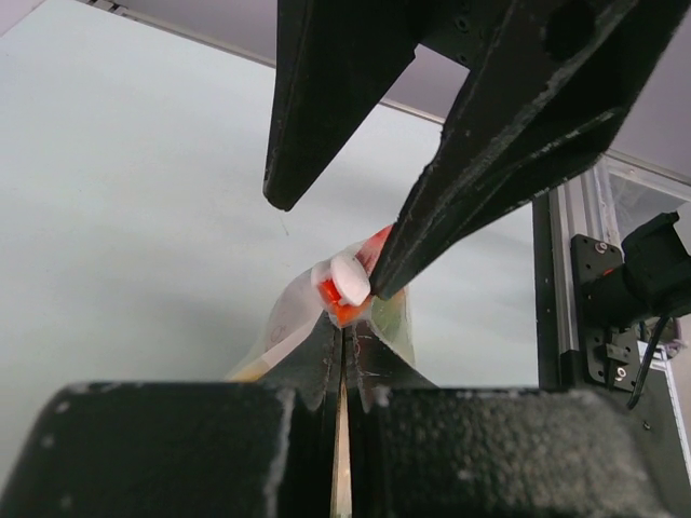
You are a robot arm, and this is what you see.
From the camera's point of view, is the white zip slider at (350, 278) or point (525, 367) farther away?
Point (525, 367)
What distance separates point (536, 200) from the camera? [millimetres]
578 mm
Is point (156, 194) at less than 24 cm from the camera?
Nope
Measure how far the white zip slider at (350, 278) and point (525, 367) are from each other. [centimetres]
37.7 cm
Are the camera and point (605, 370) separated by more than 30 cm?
Yep
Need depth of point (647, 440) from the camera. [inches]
16.5 in
